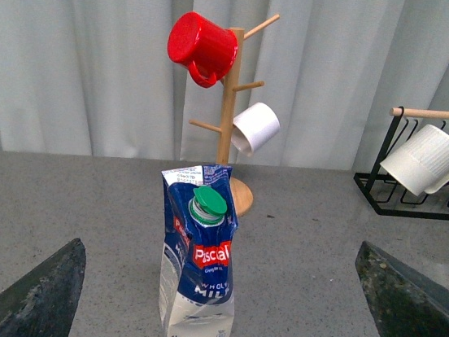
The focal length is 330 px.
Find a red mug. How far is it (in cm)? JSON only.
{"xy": [203, 47], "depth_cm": 40.4}
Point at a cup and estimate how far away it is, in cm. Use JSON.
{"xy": [419, 164], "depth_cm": 53.0}
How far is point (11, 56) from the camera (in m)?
0.616
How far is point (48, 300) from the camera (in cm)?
7.8
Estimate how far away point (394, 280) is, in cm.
8.2
